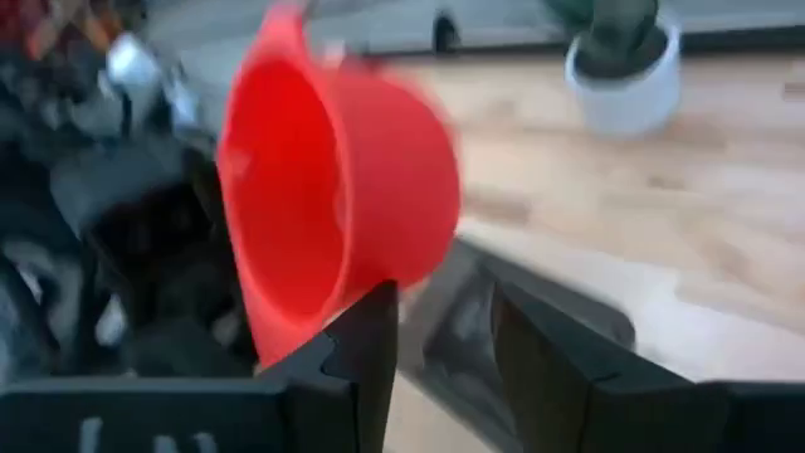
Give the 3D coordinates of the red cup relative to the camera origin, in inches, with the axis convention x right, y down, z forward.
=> (-0.3, -0.9, 3.9)
